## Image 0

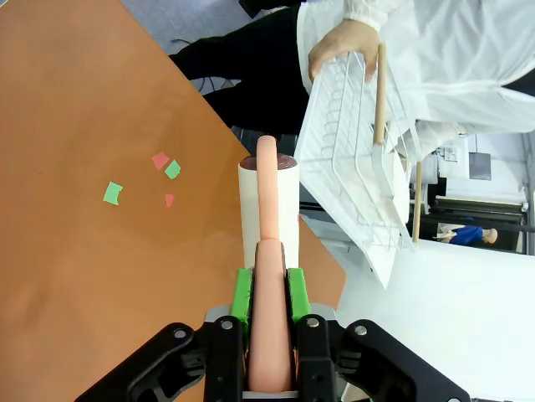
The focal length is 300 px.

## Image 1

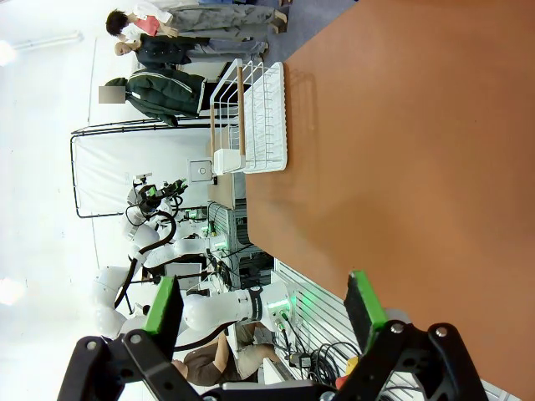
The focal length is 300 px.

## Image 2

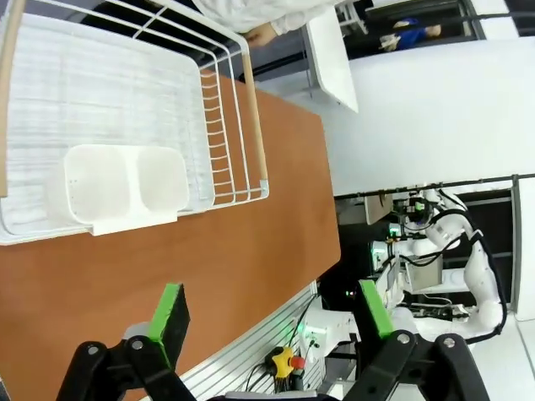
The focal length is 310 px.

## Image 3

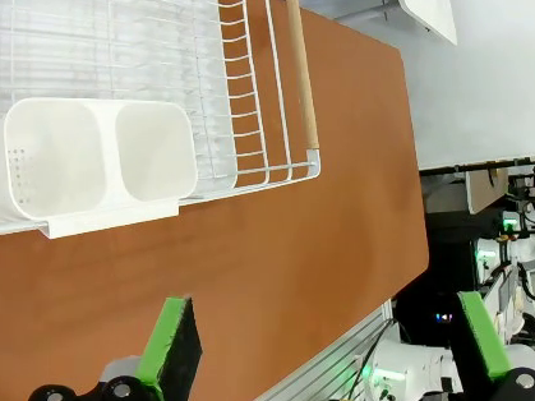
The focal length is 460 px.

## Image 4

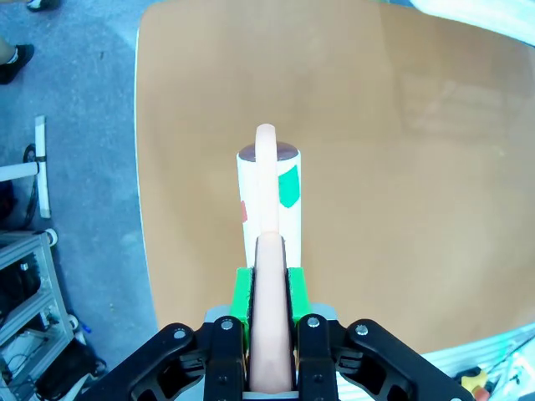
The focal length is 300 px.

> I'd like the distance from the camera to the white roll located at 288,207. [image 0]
175 mm
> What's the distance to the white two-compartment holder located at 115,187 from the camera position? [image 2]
302 mm
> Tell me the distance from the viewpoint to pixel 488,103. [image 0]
443 mm
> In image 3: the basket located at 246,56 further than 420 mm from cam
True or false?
true
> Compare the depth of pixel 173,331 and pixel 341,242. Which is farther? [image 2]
pixel 341,242
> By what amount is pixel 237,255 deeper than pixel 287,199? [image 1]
1596 mm
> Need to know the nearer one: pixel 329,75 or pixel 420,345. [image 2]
pixel 420,345
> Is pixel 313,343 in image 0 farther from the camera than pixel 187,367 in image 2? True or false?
false
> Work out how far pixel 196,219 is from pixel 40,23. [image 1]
3148 mm
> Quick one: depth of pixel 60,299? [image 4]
1226 mm
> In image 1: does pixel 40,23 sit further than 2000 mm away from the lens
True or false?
true
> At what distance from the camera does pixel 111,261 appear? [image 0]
370 mm
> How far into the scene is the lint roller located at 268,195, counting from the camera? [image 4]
148 mm
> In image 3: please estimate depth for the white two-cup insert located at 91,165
305 mm
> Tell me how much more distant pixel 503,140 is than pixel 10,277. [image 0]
3592 mm
